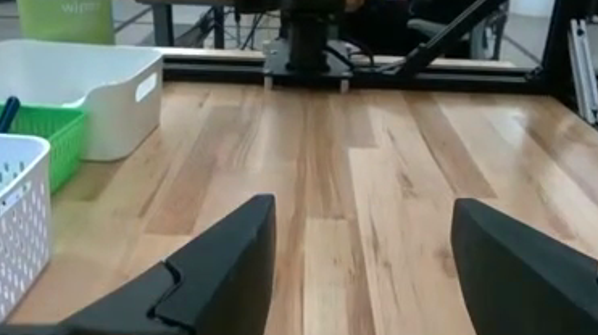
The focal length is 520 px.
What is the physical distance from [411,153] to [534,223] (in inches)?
5.03

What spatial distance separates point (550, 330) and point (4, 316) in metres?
0.32

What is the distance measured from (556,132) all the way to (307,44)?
0.29m

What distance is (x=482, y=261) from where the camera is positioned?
0.298ft

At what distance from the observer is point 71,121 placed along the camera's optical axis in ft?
1.40

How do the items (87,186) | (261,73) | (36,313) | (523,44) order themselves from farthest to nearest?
1. (523,44)
2. (261,73)
3. (87,186)
4. (36,313)

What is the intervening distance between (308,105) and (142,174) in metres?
0.21

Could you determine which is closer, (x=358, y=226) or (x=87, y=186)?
(x=358, y=226)

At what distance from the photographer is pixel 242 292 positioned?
79 mm

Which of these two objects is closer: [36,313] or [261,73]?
[36,313]

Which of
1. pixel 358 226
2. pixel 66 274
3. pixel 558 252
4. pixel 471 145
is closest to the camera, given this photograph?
pixel 558 252

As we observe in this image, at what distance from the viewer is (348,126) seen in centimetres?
52.4

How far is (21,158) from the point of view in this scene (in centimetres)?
35.4

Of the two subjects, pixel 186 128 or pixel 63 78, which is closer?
pixel 186 128

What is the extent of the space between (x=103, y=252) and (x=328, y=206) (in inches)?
6.29

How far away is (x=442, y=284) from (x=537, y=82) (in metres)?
0.44

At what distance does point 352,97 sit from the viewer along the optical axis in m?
0.59

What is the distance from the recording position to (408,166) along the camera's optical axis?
1.496 feet

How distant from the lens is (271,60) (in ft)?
2.12

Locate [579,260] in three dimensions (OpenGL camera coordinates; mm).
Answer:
(41, -14, -75)

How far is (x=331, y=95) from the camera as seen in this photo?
59.2cm

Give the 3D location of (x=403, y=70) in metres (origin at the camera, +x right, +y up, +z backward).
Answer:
(0.129, 0.120, -0.630)

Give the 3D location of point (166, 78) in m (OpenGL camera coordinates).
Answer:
(-0.157, 0.107, -0.624)
